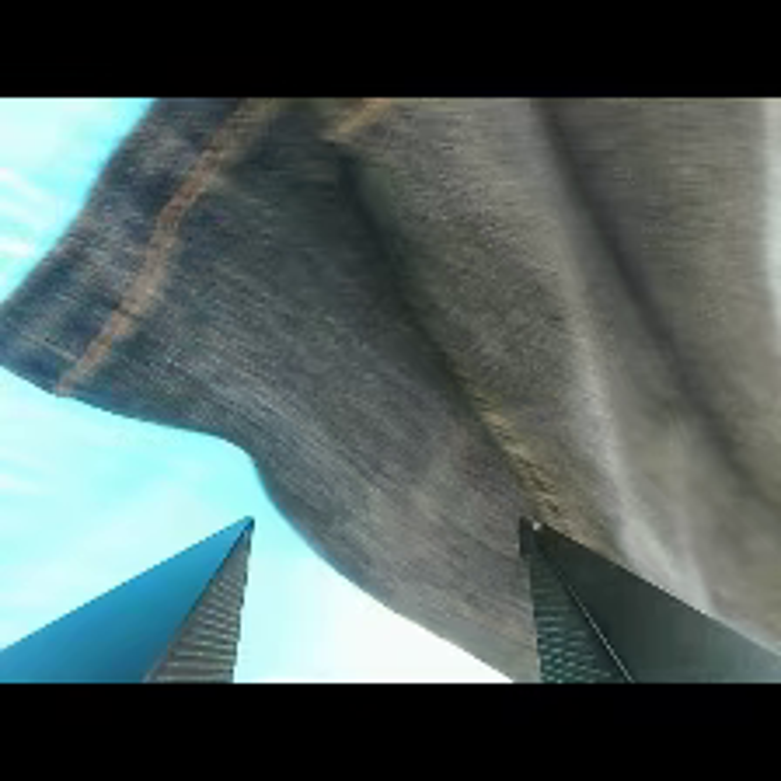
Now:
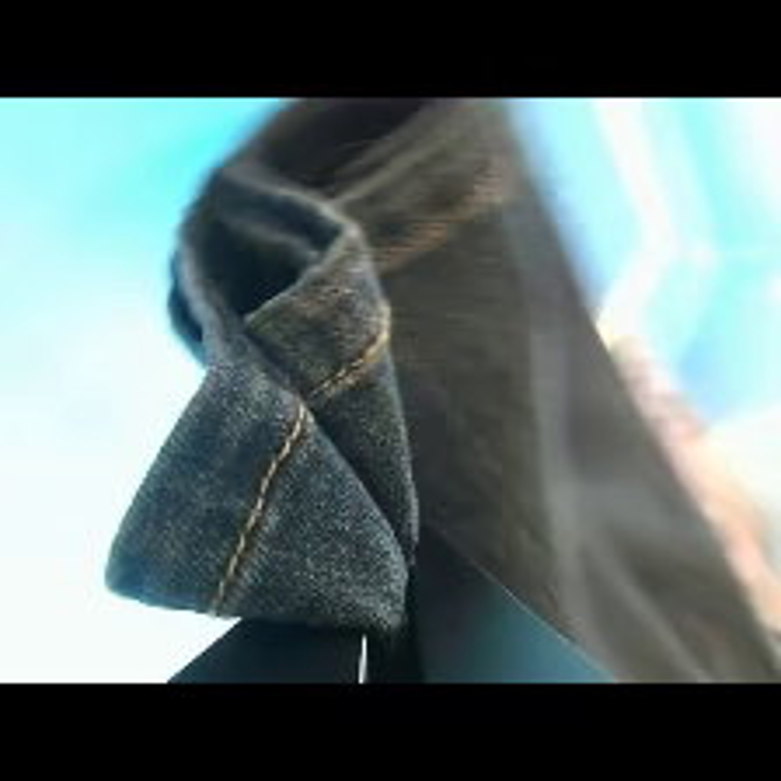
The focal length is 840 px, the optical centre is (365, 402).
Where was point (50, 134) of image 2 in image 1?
out of view
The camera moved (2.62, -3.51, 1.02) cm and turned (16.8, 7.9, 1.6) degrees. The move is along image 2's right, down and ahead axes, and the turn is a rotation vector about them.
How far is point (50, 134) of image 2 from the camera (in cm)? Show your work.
In image 1: out of view, so can't triangulate
Depth by eye: about 18.1 cm
